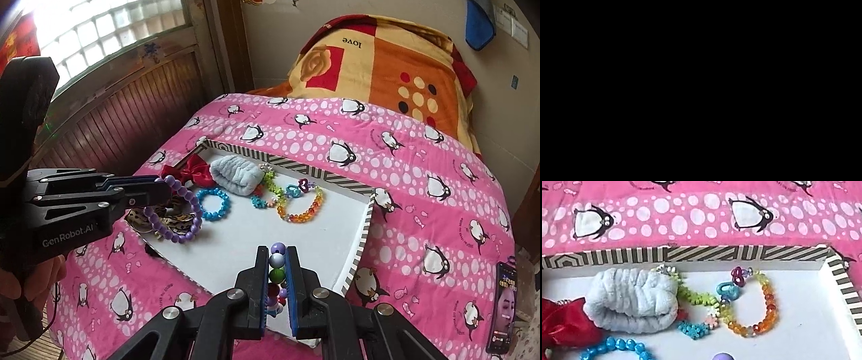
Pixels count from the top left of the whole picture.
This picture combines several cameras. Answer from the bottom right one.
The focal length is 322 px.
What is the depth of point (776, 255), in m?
0.335
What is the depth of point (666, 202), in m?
0.376
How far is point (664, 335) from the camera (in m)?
0.289
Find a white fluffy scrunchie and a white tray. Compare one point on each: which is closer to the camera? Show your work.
White fluffy scrunchie: at (635, 303), depth ≈ 27.0 cm
White tray: at (853, 303), depth ≈ 30.3 cm
Compare the depths: 27.0 < 30.3
Answer: white fluffy scrunchie
